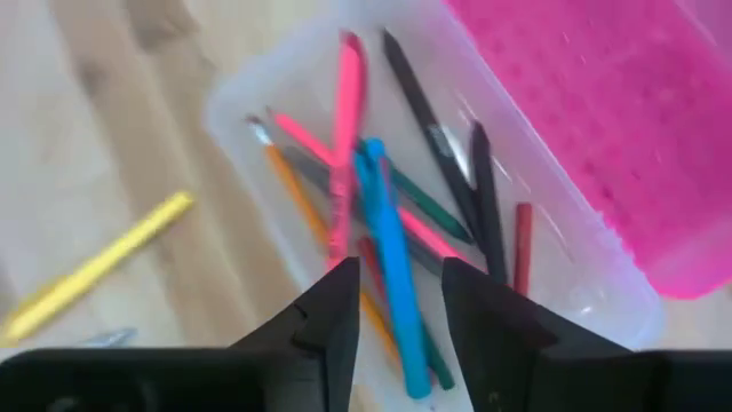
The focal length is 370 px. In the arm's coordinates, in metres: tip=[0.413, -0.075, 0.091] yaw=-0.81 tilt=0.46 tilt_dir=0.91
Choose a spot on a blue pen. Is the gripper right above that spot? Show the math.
Blue pen: pixel (394, 252)
Where the gripper would land: (400, 260)
Offset right in the image ≈ -0.003 m
Offset up in the image ≈ 0.004 m
Image right, in the arm's axes = (cos(yaw), sin(yaw)) = (cos(-0.81), sin(-0.81)) = (0.689, -0.724)
Image up, in the arm's axes = (-sin(yaw), cos(yaw)) = (0.724, 0.689)
Move = offset right × image right + offset up × image up = -0.003 × (0.689, -0.724) + 0.004 × (0.724, 0.689) = (0.001, 0.005) m
Target = tip + move = (0.413, -0.075) + (0.001, 0.005) = (0.414, -0.070) m
Length of the move = √(0.001² + 0.005²) = 0.005 m
Lined up (within 0.02 m)? 0.005 < 0.02, so yes
